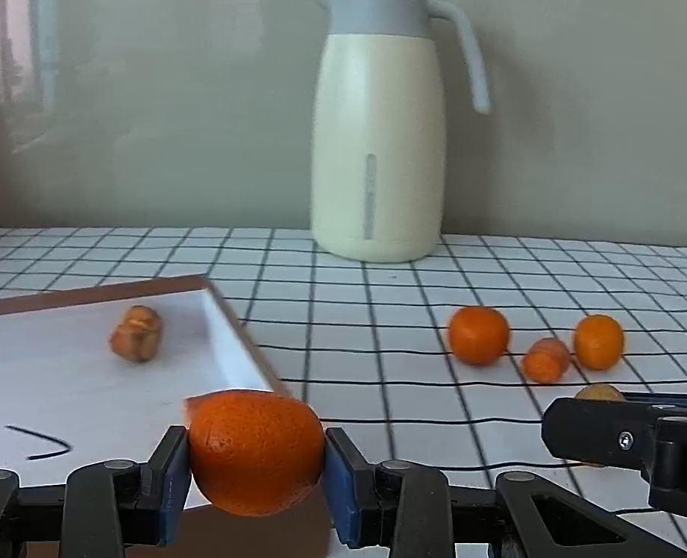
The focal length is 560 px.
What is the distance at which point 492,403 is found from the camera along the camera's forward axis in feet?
1.049

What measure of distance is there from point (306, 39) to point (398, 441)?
0.473 m

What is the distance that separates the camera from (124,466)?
0.318ft

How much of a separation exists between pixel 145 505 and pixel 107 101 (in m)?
0.619

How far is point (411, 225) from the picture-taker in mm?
525

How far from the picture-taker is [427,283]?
49.6 cm

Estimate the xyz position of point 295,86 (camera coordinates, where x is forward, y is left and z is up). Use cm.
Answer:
(60.6, 5.0, 21.9)

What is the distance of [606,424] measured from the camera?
135 mm

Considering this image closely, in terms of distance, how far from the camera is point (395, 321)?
1.377 ft

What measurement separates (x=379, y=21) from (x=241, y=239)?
0.269 m

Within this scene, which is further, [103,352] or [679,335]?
[679,335]

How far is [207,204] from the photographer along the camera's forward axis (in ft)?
2.124

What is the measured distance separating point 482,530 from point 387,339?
11.76 inches

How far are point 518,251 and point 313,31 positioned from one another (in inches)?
13.01

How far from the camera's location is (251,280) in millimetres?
480

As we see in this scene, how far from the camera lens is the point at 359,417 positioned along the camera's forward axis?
30.4cm

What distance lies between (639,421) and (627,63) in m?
0.633

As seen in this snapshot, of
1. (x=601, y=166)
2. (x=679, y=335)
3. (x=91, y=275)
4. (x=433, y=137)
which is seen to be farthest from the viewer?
(x=601, y=166)

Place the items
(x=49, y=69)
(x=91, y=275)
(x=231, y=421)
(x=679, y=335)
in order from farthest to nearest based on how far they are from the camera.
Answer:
(x=49, y=69) → (x=91, y=275) → (x=679, y=335) → (x=231, y=421)

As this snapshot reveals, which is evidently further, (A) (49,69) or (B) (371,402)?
(A) (49,69)

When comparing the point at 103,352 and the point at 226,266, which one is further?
the point at 226,266

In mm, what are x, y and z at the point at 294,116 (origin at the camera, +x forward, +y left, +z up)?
(617, 53, 186)

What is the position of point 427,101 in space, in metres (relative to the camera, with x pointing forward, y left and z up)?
(0.498, -0.082, 0.164)
